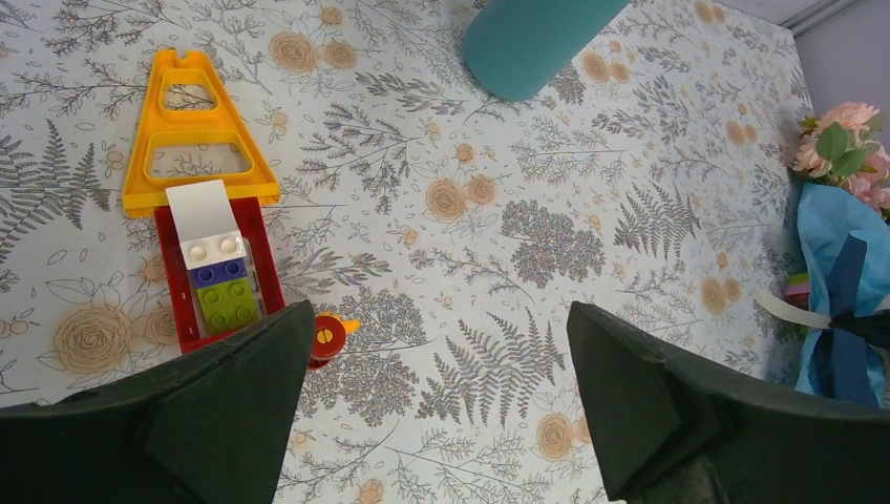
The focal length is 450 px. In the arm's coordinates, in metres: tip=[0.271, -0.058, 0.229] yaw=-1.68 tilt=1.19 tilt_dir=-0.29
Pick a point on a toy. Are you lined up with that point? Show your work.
Toy: pixel (168, 126)
Where the gripper would land if it went straight down: (339, 348)
Error right in the image ≈ -0.122 m
Error up in the image ≈ 0.152 m
Image right, in the arm's axes = (cos(yaw), sin(yaw)) = (cos(-1.68), sin(-1.68)) = (-0.109, -0.994)
Image up, in the arm's axes = (-sin(yaw), cos(yaw)) = (0.994, -0.109)
Move = error right × image right + error up × image up = -0.122 × (-0.109, -0.994) + 0.152 × (0.994, -0.109) = (0.164, 0.105) m
New position = tip + move = (0.271, -0.058) + (0.164, 0.105) = (0.435, 0.047) m
Distance to move = √(0.164² + 0.105²) = 0.195 m
Lined up (within 0.02 m)? 0.195 ≥ 0.02, so no
